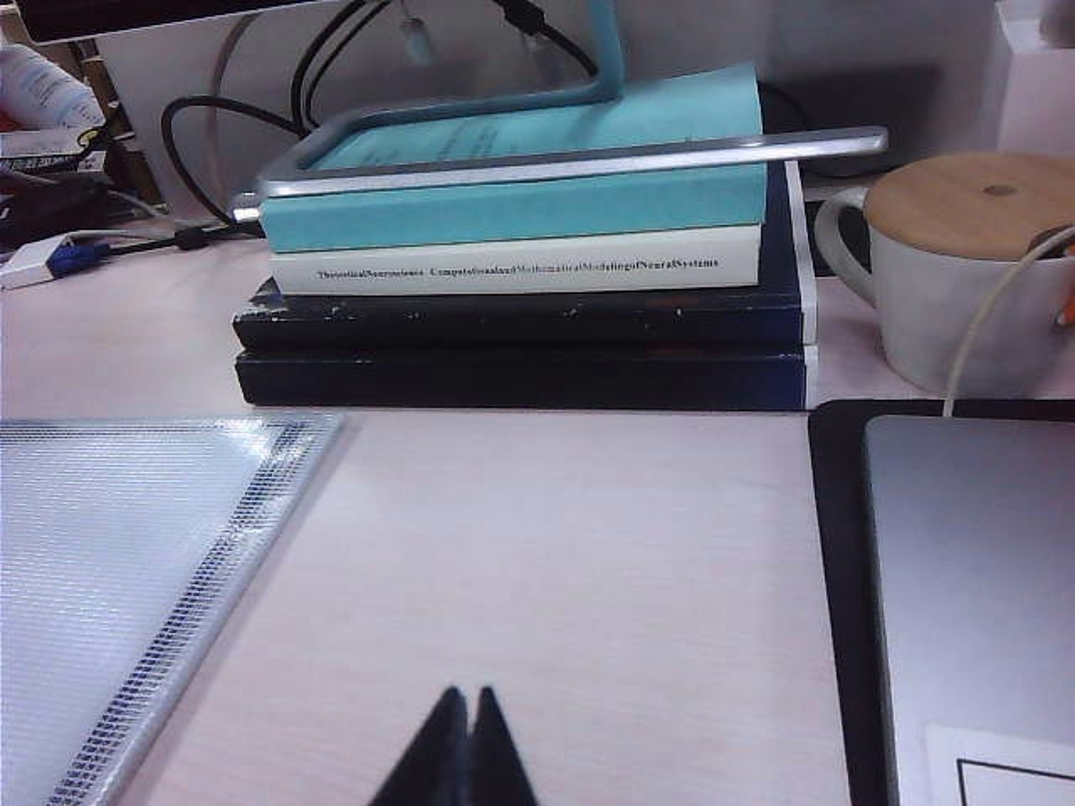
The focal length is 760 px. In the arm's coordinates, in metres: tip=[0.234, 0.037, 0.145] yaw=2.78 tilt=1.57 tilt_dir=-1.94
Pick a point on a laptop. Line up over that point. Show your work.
Laptop: pixel (976, 590)
Going straight down, the gripper lands: below the picture
Offset right in the picture ≈ 0.121 m
Offset up in the picture ≈ 0.105 m
Picture right, in the arm's axes = (cos(yaw), sin(yaw)) = (cos(2.78), sin(2.78)) = (-0.935, 0.354)
Picture up, in the arm's axes = (-sin(yaw), cos(yaw)) = (-0.354, -0.935)
Move = offset right · picture right + offset up · picture up = 0.121 · (-0.935, 0.354) + 0.105 · (-0.354, -0.935) = (-0.150, -0.055) m
Target = tip + move = (0.234, 0.037) + (-0.150, -0.055) = (0.084, -0.018) m
Distance to move = √((-0.150)² + (-0.055)²) = 0.160 m
Lined up before moving (within 0.02 m)? 0.160 ≥ 0.02, so no
